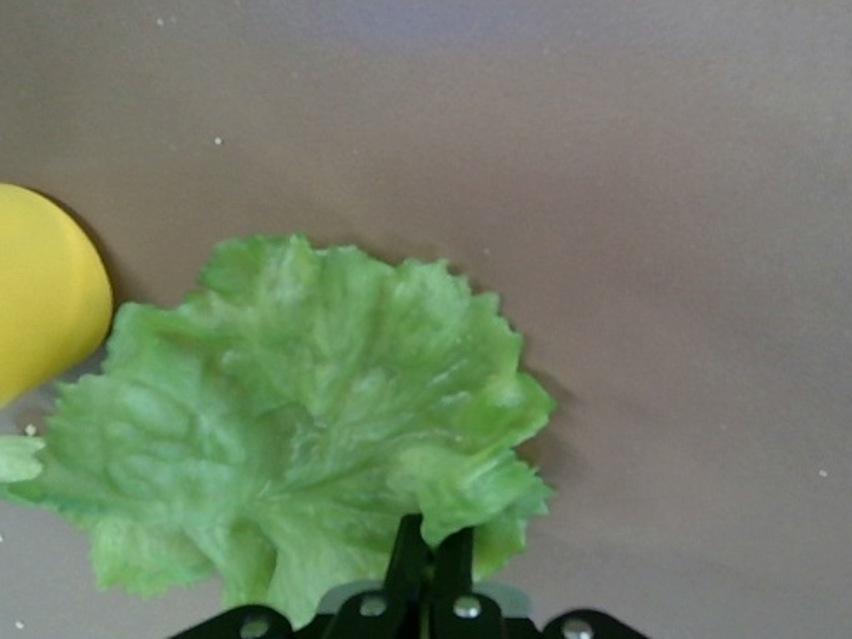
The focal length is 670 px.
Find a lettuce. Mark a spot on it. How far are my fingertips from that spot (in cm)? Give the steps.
Where the fingertips would meet: at (440, 558), depth ≈ 16.4 cm
Lettuce: at (328, 393), depth ≈ 14.1 cm
Forward = object depth − fingertip depth = 14.1 − 16.4 = -2.3 cm
Right of the fingertips ≈ -2.2 cm
Down from the fingertips ≈ -4.3 cm
Total distance = √(forward² + right² + down²) = √((-2.3)² + (-2.2)² + (-4.3)²) = 5.3 cm
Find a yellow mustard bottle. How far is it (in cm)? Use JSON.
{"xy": [19, 303], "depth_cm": 13.6}
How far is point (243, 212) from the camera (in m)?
0.145
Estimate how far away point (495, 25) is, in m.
0.117
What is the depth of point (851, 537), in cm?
13.9
